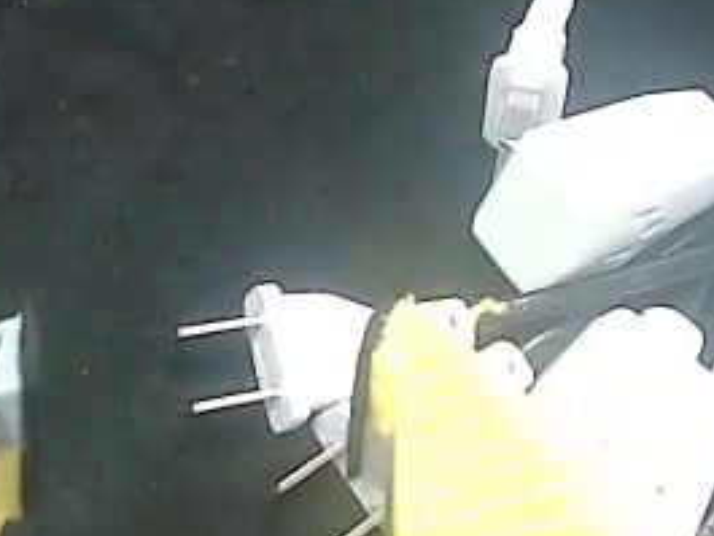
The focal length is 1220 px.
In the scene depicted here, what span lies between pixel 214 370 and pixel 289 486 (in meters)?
0.02

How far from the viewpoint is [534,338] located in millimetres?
234

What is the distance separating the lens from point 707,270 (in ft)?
0.80

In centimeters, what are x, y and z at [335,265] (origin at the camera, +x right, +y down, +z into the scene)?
(-0.4, 0.0, 23.6)

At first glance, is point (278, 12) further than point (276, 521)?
Yes

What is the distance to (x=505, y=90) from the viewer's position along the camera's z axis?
9.71 inches

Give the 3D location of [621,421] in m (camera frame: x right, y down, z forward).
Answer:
(0.044, 0.025, 0.224)

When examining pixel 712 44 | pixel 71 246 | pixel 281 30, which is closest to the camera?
pixel 71 246

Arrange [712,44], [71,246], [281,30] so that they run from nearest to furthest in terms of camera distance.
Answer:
[71,246], [281,30], [712,44]

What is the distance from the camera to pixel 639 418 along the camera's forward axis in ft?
0.74

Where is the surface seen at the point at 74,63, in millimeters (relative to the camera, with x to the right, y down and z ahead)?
(-53, -39, 227)

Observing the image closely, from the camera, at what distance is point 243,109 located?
23.8 cm

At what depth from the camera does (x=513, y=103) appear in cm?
24.5

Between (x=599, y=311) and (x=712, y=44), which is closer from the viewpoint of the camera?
(x=599, y=311)

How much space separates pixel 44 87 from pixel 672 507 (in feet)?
0.43

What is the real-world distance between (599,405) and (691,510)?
22 mm

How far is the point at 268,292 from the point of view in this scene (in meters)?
0.21

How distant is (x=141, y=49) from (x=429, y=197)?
64 mm

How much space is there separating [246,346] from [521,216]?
0.06 metres

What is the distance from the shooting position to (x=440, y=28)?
26.3 centimetres

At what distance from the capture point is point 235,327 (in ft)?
0.73

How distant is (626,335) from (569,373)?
14mm

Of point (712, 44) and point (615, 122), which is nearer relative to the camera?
point (615, 122)
